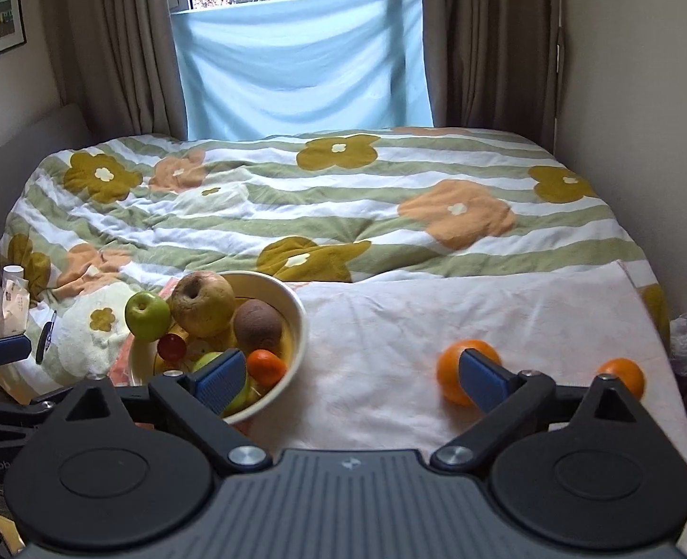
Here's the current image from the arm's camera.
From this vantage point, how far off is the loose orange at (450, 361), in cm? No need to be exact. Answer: 29 centimetres, roughly.
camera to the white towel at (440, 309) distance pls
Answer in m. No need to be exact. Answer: I'd estimate 0.38 metres.
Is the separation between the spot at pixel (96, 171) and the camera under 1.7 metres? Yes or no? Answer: yes
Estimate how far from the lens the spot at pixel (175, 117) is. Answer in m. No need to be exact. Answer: It's 1.41 metres away.
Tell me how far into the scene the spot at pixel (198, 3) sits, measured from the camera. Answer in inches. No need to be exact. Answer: The spot at pixel (198, 3) sits about 44 inches away.
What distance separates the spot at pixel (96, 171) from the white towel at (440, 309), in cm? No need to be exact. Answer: Roughly 125 centimetres.
